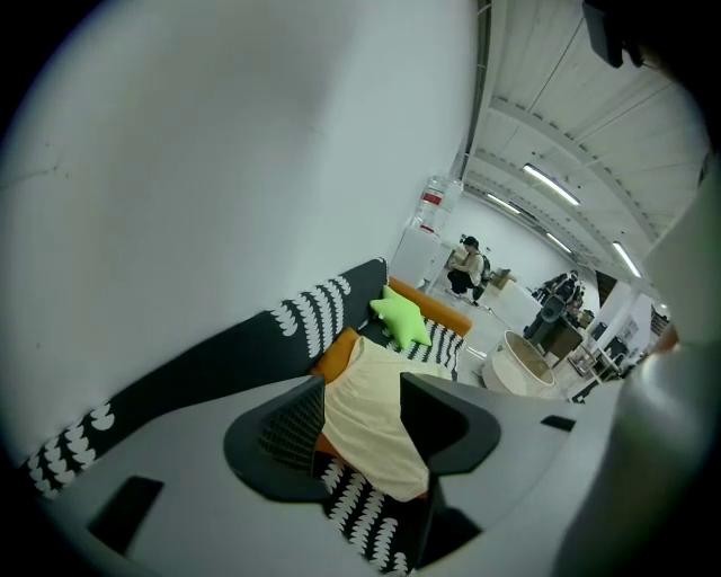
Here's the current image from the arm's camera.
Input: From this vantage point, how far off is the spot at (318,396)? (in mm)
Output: 83 millimetres.
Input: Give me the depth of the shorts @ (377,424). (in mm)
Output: 346 millimetres.
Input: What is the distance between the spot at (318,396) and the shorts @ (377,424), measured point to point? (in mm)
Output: 376 millimetres.
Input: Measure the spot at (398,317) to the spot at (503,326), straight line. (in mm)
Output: 3010 millimetres.
